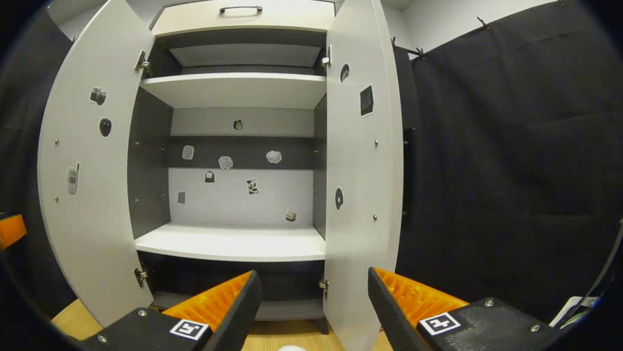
> How far off is the point at column 416, row 301 from the point at column 274, row 61?
[1] 35.5 inches
[2] 18.9 inches
[1] 35.5 inches
> Does the point at column 487, row 142 appear deeper in the image than the point at column 446, row 146?
[1] No
[2] Yes
[1] No
> what depth is the point at column 438, row 118 at
[1] 42.6 inches
[2] 63.4 inches
[1] 42.6 inches
